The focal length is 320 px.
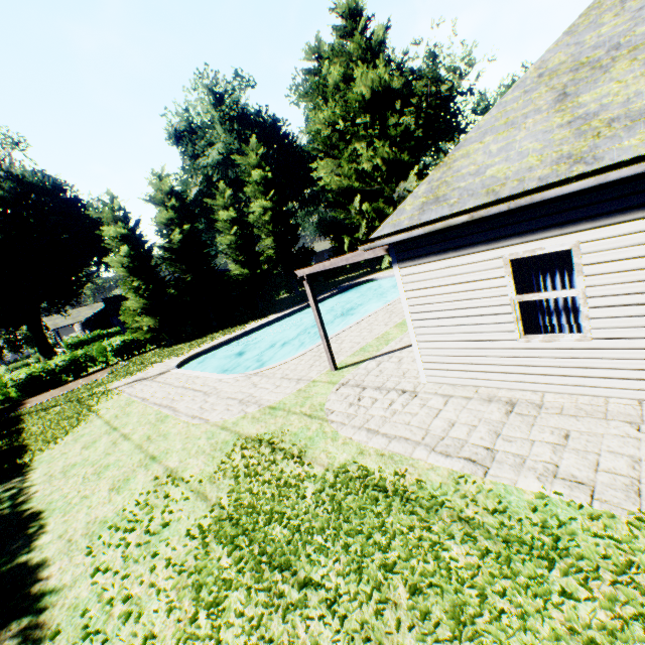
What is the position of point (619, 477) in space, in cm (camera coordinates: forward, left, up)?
(377, -347, -181)

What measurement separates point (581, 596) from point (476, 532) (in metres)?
0.98

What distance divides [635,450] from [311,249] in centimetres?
3291

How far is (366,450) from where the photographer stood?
18.5 ft

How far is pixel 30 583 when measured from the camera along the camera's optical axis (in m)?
4.94

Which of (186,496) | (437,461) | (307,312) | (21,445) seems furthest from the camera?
(307,312)

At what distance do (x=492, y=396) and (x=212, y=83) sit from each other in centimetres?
4101

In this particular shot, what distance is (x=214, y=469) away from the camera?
6.52 metres

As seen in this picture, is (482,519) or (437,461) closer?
(482,519)

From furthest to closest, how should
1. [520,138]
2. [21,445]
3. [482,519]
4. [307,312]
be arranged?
1. [307,312]
2. [21,445]
3. [520,138]
4. [482,519]

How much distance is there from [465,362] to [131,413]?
1139 centimetres

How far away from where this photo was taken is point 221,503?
5.39m

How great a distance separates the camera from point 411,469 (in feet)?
16.1

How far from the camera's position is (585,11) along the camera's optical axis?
5.97 m

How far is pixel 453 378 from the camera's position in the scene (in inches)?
271

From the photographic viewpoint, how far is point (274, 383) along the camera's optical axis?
407 inches

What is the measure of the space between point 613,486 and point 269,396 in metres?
7.49

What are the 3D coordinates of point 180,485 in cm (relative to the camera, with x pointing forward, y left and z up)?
(631, 277, -318)

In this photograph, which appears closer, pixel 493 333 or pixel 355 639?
pixel 355 639

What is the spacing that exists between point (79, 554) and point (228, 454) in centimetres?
271

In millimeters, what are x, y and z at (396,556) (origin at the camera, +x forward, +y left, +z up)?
(3580, -822, -2601)

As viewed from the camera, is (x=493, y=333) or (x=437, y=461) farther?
(x=493, y=333)

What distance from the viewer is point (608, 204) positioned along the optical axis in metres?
4.36
